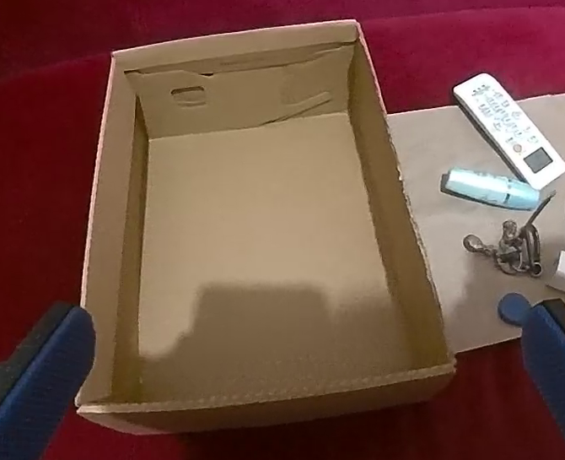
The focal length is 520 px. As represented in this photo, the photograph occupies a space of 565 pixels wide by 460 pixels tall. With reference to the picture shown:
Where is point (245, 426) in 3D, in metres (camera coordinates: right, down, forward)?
(-0.027, 0.145, 0.363)

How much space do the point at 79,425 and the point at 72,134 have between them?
30.7 centimetres

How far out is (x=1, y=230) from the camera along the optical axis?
1.523 ft

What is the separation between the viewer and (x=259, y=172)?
474 millimetres

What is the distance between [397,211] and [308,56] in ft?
0.545

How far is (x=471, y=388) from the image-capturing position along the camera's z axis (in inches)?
14.41

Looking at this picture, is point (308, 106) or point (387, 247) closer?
point (387, 247)

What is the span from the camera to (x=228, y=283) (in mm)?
424

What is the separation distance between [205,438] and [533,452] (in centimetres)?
24.4

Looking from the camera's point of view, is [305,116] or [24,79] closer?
[305,116]

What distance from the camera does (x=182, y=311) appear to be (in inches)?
16.30

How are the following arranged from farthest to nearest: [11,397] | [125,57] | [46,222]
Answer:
1. [46,222]
2. [125,57]
3. [11,397]

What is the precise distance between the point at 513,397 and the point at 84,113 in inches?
19.94

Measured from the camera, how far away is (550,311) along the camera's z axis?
10.1 centimetres

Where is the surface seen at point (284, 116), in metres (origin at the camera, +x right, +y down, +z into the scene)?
(0.002, -0.109, 0.493)

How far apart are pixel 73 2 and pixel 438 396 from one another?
0.570 meters

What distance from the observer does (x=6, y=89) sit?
0.581 meters

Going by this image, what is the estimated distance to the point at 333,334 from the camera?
396mm

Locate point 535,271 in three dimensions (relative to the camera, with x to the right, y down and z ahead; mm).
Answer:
(214, 40, 405)

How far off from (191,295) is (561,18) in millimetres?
550

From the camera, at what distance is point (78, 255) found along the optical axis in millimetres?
444

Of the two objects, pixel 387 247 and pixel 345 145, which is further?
pixel 345 145

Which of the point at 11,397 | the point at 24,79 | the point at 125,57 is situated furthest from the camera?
the point at 24,79
